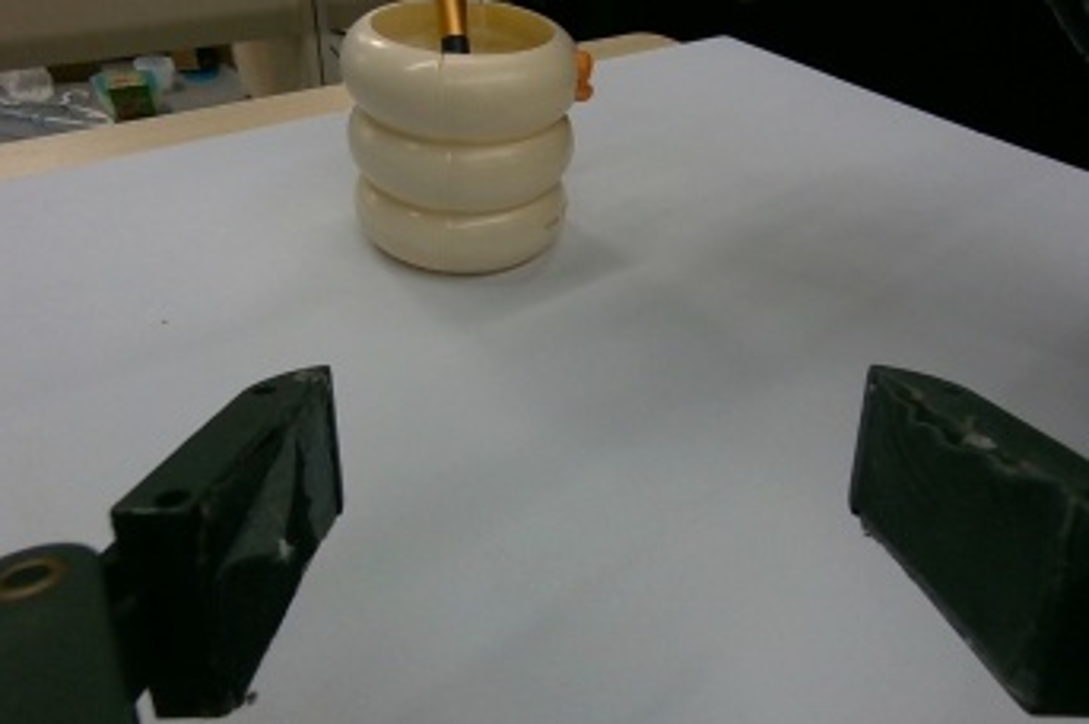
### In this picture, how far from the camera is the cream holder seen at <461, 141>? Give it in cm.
27.6

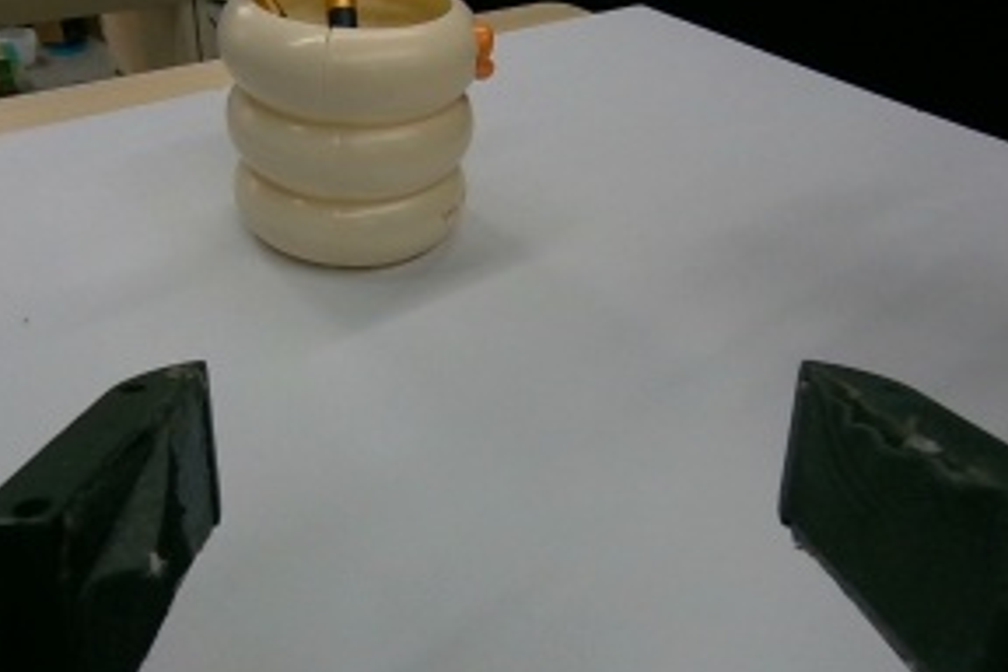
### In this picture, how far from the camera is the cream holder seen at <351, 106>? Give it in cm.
27.3

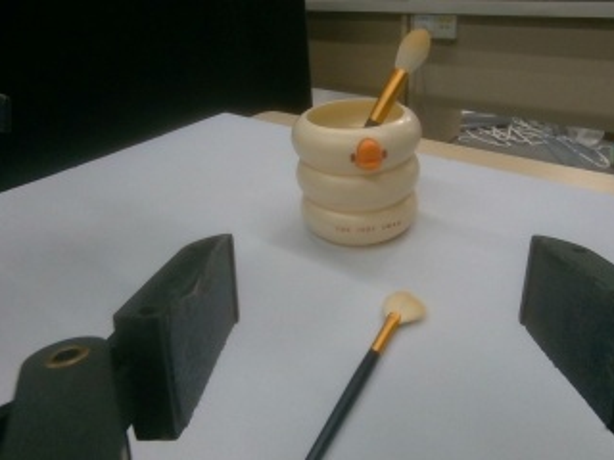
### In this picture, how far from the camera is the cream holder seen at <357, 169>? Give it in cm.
30.2

